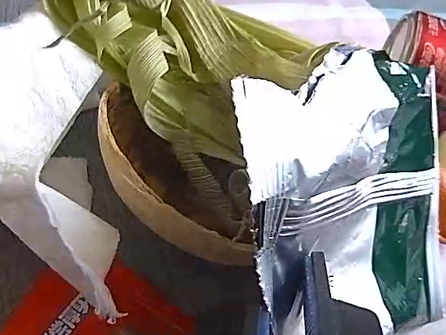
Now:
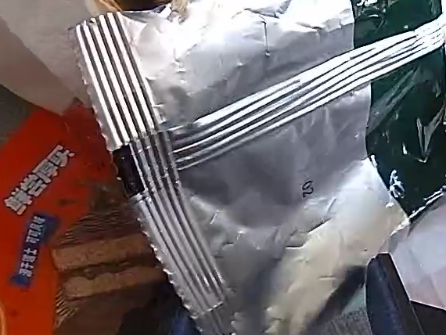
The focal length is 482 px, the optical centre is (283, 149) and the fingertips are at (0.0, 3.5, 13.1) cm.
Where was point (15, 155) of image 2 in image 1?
[41, 297]
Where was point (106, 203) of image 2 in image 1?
out of view
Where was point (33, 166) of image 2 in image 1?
[58, 312]
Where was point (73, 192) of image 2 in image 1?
out of view
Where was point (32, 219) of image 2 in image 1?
out of view
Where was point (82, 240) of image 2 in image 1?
out of view
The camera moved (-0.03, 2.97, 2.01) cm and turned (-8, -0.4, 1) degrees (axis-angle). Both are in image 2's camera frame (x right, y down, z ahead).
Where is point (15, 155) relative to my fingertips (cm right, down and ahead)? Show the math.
Match in image 1: (41, 297)
Lens distortion: too large to triangulate
Depth by eye ≈ 12.3 cm
Right of the camera ≈ -7.7 cm
Down from the camera ≈ 0.2 cm
From the fingertips = (right, down, depth) - fingertips = (-7.7, 0.2, 12.3) - (0.0, 3.5, 13.1) = (-7.7, -3.3, -0.8) cm
Between the fingers? no
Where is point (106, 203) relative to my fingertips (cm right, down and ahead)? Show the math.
Match in image 1: out of view, so can't triangulate
Depth by eye ≈ 12.1 cm
Right of the camera ≈ -4.7 cm
Down from the camera ≈ 1.4 cm
From the fingertips = (right, down, depth) - fingertips = (-4.7, 1.4, 12.1) - (0.0, 3.5, 13.1) = (-4.7, -2.1, -1.0) cm
Between the fingers? no
